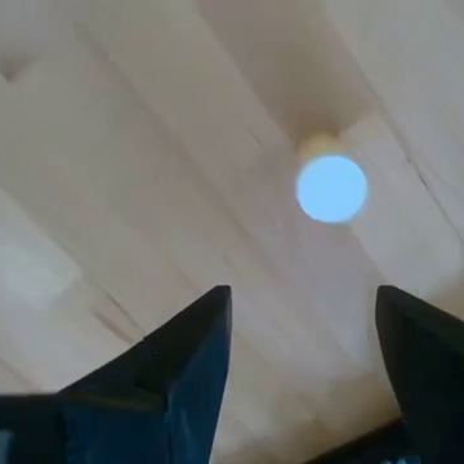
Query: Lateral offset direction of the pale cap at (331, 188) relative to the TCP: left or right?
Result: Right!
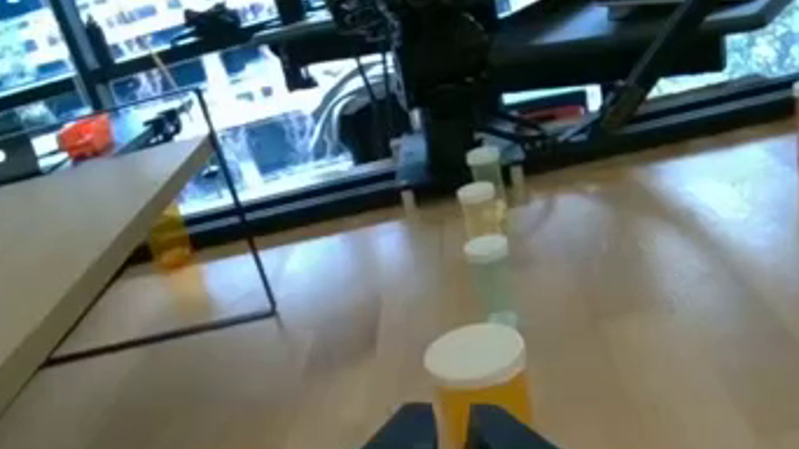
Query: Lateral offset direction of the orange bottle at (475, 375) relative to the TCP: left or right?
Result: Right!
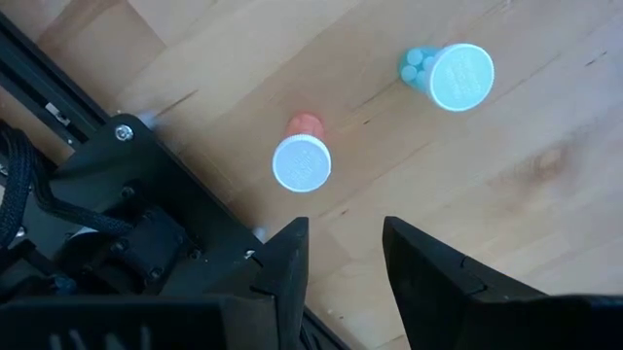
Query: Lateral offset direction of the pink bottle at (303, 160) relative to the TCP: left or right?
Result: Left!
